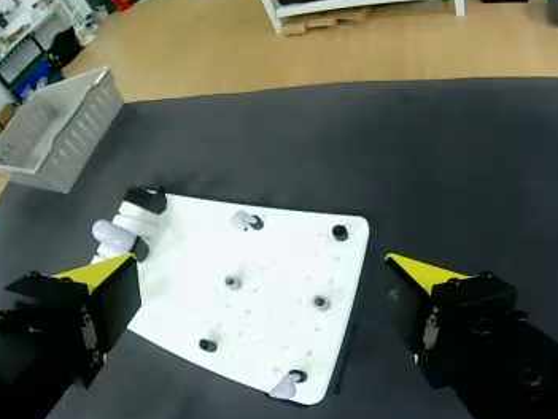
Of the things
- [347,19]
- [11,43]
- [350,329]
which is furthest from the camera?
[11,43]

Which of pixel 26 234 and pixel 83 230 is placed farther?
pixel 26 234

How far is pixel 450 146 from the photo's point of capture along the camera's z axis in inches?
11.38

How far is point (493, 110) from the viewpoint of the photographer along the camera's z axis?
11.27 inches

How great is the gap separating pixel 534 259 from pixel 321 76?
1541 mm

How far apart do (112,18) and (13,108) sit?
1973 millimetres

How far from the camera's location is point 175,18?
2.77 meters

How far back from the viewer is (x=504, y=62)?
1.21m

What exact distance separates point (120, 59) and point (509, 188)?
3311mm

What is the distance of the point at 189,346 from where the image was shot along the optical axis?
275 millimetres

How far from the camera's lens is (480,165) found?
0.27m

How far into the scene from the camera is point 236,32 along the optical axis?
7.015 feet

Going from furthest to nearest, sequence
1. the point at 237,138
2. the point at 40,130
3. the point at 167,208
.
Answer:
the point at 40,130
the point at 237,138
the point at 167,208

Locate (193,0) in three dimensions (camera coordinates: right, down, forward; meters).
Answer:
(-0.893, -2.115, 2.891)

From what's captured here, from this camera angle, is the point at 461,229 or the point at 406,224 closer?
the point at 461,229

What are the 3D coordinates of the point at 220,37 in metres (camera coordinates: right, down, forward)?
(-0.429, -1.234, 2.177)

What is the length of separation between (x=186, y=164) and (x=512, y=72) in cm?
149.7

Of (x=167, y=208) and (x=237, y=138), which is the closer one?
(x=167, y=208)

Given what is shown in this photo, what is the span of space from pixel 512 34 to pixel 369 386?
1.84 meters

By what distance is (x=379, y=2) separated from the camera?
5.268 feet

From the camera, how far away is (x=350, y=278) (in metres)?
0.26

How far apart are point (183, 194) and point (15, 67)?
4544mm

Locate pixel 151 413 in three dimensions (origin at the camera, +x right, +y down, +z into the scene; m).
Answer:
(-0.112, 0.196, 0.255)
